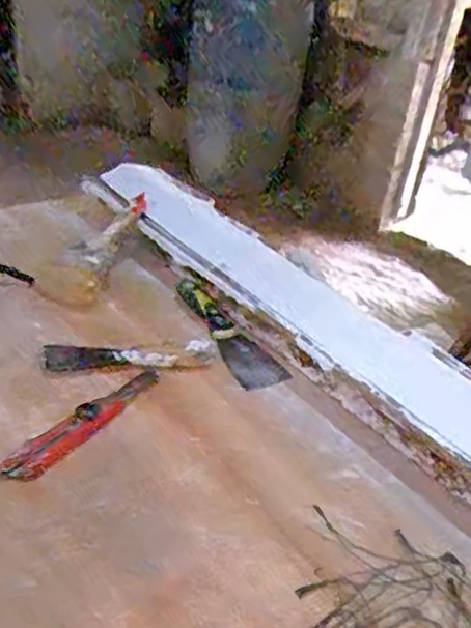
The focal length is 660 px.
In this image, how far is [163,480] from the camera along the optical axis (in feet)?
1.78

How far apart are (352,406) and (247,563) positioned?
0.731 ft

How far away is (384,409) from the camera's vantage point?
616 millimetres

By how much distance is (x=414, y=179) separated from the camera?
2821 mm

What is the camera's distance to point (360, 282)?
8.941 ft

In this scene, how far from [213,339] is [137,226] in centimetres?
19.5

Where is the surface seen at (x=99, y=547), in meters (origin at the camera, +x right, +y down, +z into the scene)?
(-0.106, 0.180, 0.482)

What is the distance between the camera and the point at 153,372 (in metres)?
0.67

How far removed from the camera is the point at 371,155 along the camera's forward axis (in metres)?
2.83

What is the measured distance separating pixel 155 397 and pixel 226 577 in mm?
216

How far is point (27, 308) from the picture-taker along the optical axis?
28.80 inches

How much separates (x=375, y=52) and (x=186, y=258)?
87.48 inches

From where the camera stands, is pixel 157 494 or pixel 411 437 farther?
pixel 411 437

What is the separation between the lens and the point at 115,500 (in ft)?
1.70

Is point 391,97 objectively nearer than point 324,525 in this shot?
No

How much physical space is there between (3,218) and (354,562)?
69.8cm

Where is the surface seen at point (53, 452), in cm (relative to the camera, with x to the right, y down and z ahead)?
(-15.8, 12.0, 55.3)

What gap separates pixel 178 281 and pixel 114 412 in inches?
9.83

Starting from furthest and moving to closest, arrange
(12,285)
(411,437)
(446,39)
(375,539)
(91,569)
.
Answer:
(446,39) > (12,285) > (411,437) > (375,539) > (91,569)

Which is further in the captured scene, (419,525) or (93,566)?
(419,525)

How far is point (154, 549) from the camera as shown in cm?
48.3

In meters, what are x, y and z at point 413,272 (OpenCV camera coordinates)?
(0.716, -0.148, 2.788)

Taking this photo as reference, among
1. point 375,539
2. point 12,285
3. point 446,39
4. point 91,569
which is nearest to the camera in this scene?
point 91,569
